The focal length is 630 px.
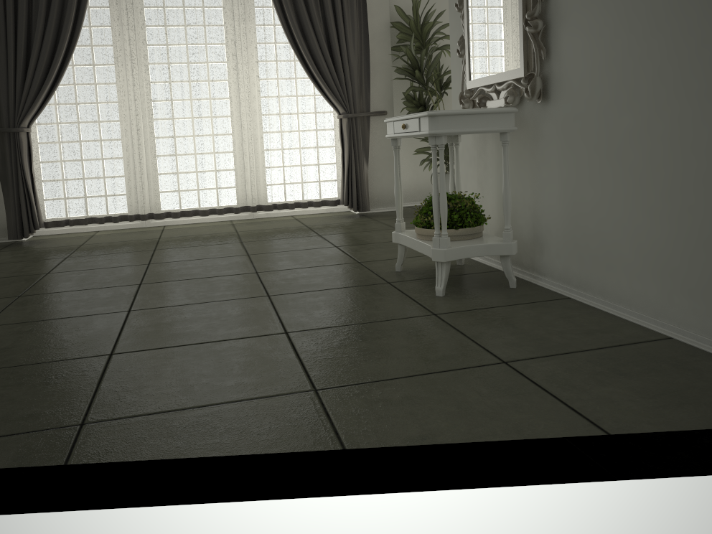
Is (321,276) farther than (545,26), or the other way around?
(321,276)

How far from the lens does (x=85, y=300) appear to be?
3.08m

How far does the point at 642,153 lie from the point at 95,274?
3.00 meters

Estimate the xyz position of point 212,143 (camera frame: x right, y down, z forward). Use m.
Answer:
(-1.30, -1.11, 5.66)

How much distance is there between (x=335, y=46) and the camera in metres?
5.53

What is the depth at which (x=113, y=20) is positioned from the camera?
5.27 meters

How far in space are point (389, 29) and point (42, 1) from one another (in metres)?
3.00

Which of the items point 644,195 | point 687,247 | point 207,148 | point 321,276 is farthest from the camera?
point 207,148

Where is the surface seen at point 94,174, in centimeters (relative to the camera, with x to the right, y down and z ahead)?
(-226, -80, 543)

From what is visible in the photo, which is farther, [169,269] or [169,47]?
[169,47]

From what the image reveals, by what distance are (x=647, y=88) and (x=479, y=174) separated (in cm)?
137

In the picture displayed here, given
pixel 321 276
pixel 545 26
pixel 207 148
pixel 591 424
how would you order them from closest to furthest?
pixel 591 424 < pixel 545 26 < pixel 321 276 < pixel 207 148

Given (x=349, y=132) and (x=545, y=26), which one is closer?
(x=545, y=26)

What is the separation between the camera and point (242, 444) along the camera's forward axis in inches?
60.1

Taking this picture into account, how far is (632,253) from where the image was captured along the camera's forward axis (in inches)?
89.8

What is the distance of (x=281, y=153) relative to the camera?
5.81 m

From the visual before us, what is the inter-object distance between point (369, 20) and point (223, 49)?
1.41 metres

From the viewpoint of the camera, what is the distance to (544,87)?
270 cm

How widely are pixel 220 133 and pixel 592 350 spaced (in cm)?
439

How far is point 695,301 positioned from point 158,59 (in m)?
4.82

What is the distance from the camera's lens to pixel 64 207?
215 inches

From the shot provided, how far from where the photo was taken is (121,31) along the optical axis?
5276 mm

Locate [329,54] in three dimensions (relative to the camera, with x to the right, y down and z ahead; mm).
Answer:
(-240, -1884, 5497)
